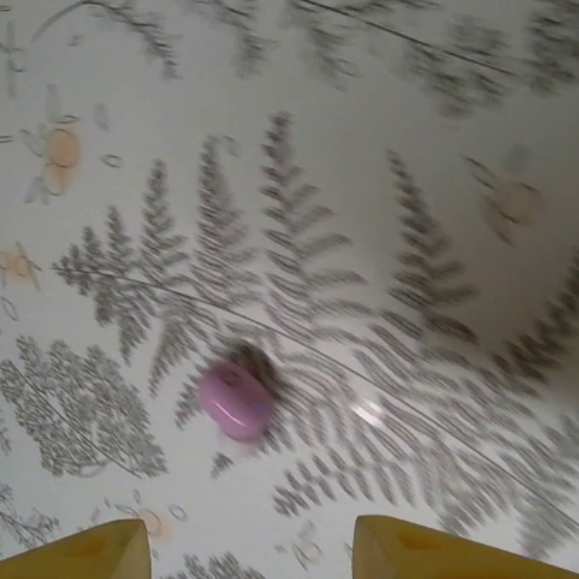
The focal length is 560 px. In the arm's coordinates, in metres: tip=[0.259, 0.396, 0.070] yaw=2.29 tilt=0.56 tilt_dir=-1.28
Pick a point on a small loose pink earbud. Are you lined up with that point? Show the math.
Small loose pink earbud: pixel (238, 398)
Spot straight below the gripper: (355, 431)
Offset right in the image ≈ -0.027 m
Offset up in the image ≈ 0.007 m
Image right, in the arm's axes = (cos(yaw), sin(yaw)) = (cos(2.29), sin(2.29)) = (-0.659, 0.752)
Image up, in the arm's axes = (-sin(yaw), cos(yaw)) = (-0.752, -0.659)
Move = offset right × image right + offset up × image up = -0.027 × (-0.659, 0.752) + 0.007 × (-0.752, -0.659) = (0.013, -0.025) m
New position = tip + move = (0.259, 0.396) + (0.013, -0.025) = (0.272, 0.371) m
Distance to move = √(0.013² + (-0.025)²) = 0.028 m
Lined up (within 0.02 m)? 0.028 ≥ 0.02, so no
